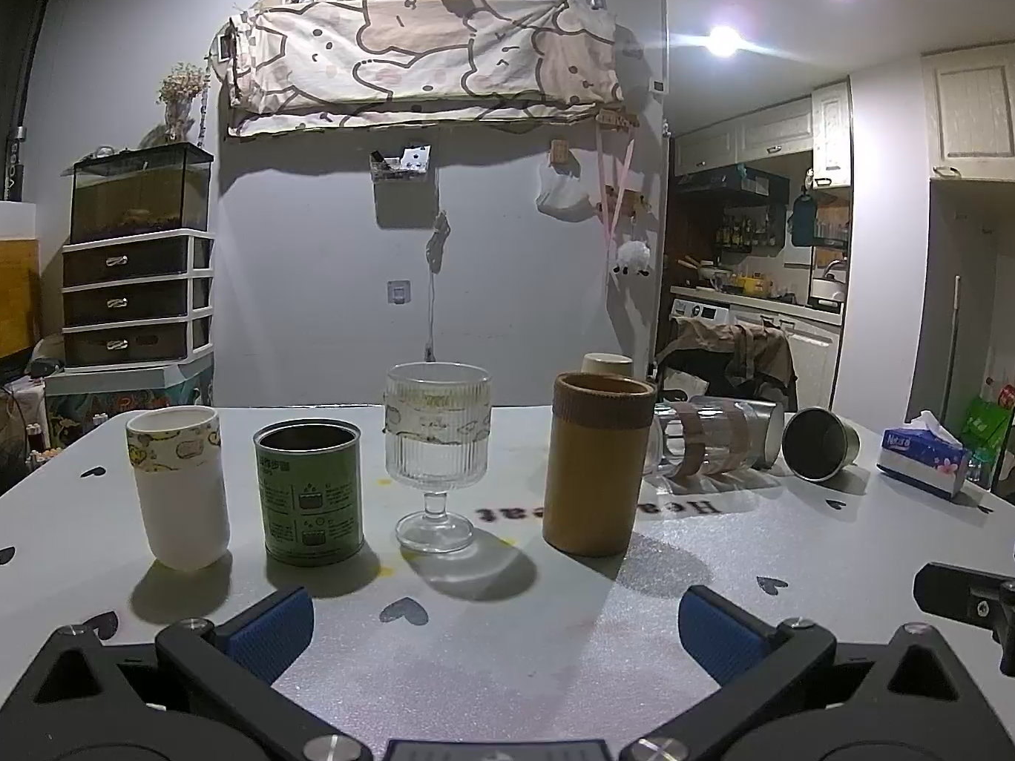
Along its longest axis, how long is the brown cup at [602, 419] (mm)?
134 millimetres
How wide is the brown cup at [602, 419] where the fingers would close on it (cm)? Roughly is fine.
7 centimetres
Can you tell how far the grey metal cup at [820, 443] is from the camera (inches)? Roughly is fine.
22 inches
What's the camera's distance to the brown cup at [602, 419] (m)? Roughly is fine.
0.35 metres
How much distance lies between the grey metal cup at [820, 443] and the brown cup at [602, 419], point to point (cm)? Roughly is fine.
36 centimetres
